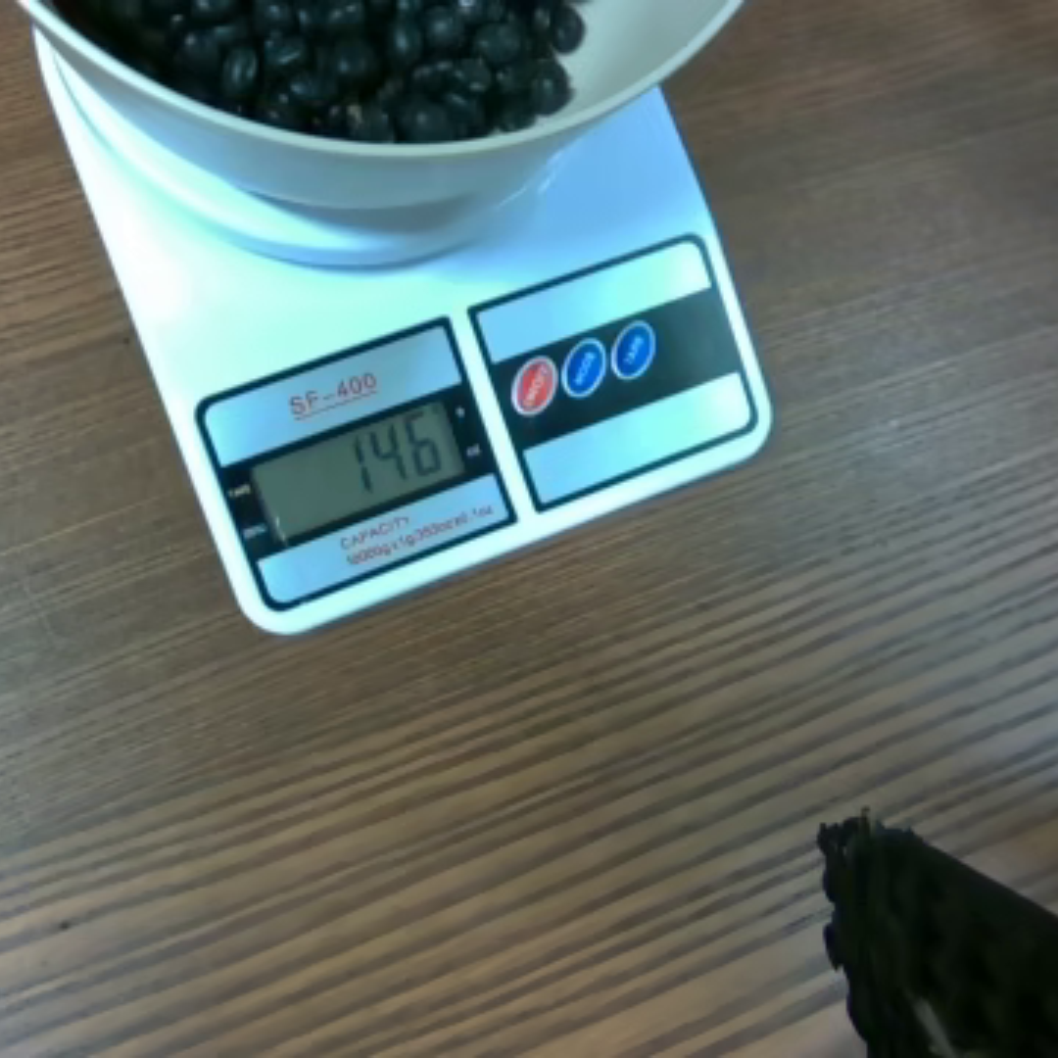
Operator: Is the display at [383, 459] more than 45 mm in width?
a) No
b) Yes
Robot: a)
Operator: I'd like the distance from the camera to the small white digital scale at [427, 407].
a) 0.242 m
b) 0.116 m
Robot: a)
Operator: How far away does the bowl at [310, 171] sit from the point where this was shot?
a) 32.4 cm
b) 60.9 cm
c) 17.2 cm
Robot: c)
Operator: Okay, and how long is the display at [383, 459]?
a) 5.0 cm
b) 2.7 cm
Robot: a)
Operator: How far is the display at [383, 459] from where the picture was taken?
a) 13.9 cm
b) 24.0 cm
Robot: b)
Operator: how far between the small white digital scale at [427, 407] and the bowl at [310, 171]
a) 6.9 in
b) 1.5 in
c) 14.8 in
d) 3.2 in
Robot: d)
